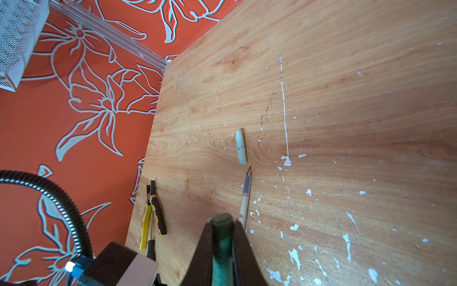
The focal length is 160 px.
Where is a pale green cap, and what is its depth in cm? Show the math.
Position in the image: (241, 147)
Endpoints: (238, 130), (243, 165)
Size in the image = sqrt((243 - 238)^2 + (165 - 130)^2) = 35 px
True size: about 6.0 cm
Depth = focal length * true size / size in the image = 160 * 6.0 / 35 = 27.4 cm
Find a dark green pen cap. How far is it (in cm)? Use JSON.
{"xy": [222, 237], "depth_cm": 8.1}
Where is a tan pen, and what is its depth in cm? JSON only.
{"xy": [245, 198], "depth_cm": 24.9}
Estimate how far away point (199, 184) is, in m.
0.35
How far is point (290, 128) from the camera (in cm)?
23.2
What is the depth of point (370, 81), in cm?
17.9
